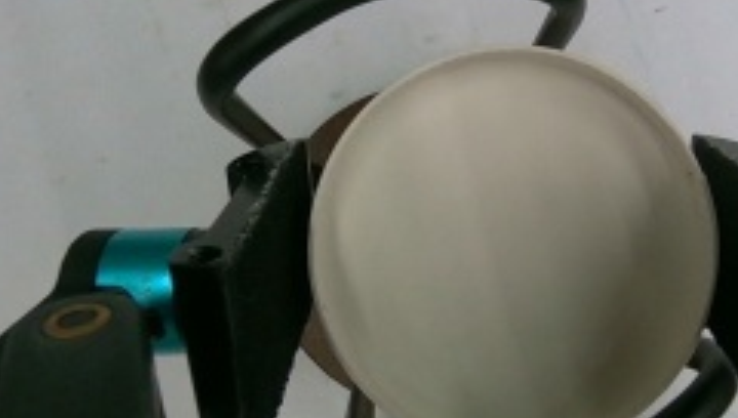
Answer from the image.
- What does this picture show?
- A round, pale object sits between black gripper jaws, with dark curved bars and a light surface behind it.
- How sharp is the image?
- Somewhat soft and blurry
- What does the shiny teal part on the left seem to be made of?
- It seems to be made of coloured metal.
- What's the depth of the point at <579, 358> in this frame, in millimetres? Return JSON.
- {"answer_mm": 88}
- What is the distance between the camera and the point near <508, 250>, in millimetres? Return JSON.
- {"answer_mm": 90}
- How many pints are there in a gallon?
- Eight pints
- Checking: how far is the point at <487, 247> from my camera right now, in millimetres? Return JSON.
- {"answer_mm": 91}
